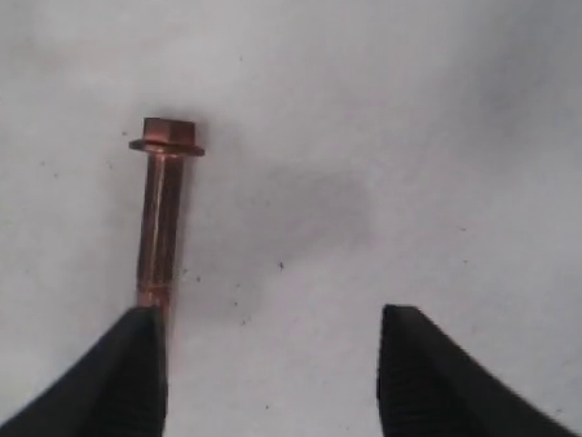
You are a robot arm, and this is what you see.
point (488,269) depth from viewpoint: 19 cm
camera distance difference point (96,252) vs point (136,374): 7 cm
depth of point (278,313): 18 cm
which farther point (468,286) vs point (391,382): point (468,286)
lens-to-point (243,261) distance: 18 cm
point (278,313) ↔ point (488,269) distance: 6 cm
